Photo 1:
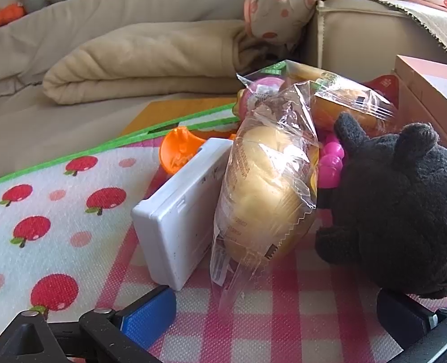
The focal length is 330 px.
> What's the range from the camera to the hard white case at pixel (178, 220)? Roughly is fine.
143 millimetres
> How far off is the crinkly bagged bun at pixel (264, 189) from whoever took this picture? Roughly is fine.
121 millimetres
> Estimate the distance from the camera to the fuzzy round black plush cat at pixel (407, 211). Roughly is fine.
101 millimetres
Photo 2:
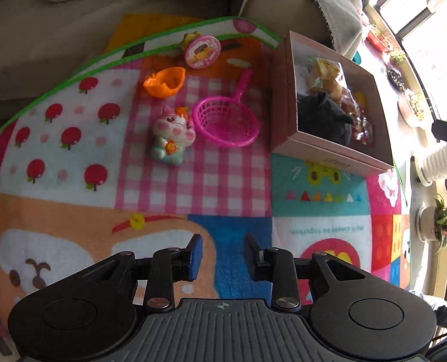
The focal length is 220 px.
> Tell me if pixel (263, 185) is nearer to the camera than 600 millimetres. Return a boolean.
True
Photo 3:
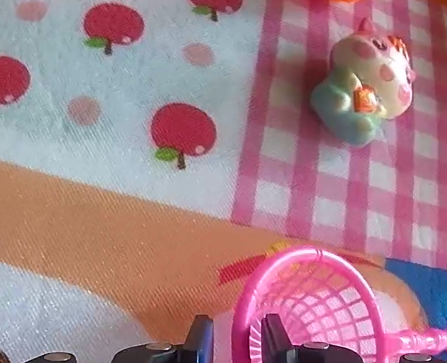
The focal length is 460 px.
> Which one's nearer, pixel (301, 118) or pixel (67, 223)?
Pixel (67, 223)
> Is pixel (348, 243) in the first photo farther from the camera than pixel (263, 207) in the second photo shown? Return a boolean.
False
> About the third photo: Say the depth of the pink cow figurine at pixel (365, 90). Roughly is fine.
221 millimetres
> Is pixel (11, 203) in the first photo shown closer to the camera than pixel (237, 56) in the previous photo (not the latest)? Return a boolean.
True
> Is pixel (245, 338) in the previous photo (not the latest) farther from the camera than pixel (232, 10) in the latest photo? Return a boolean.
False
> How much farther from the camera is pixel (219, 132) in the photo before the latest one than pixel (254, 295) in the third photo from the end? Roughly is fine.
123 millimetres
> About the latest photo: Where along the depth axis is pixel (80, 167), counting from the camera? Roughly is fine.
187 millimetres
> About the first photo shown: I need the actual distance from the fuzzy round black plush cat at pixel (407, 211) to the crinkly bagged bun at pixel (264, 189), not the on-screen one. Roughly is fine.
52 millimetres
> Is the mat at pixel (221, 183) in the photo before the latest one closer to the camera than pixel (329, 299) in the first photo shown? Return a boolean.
False
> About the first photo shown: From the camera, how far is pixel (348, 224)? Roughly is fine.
124 millimetres
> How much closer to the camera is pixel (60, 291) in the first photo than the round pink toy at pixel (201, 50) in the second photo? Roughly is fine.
98 millimetres
